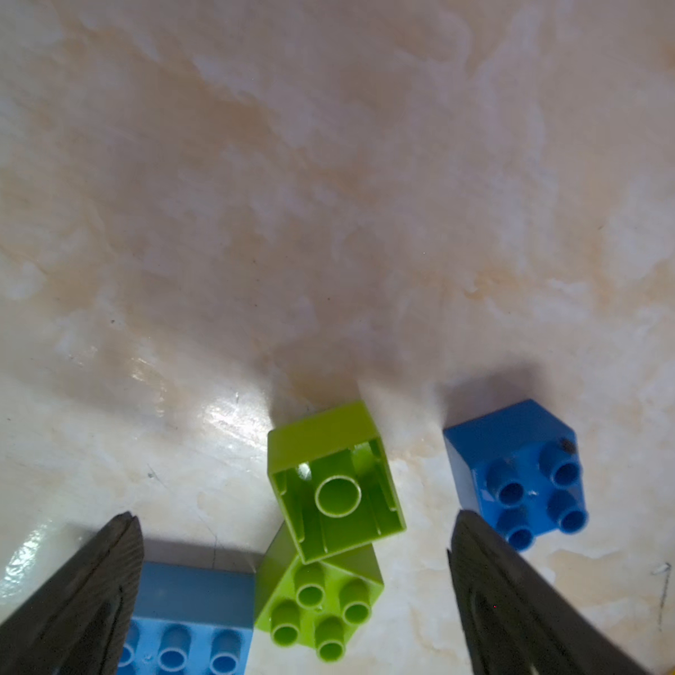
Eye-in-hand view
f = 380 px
**With only leftward moves allowed in the camera's view, which of the lime brick located at <336, 486> or the small blue brick located at <518, 472> should be moved to close the gap between them?**
the small blue brick

**From this camera angle, which side of the lime brick located at <336, 486> should you search to find the small blue brick located at <518, 472>: left or right?**
right

**If this image were a map with north pointing up, which of the long blue brick located at <190, 626> or the small blue brick located at <518, 472> would lie further north?**
the small blue brick

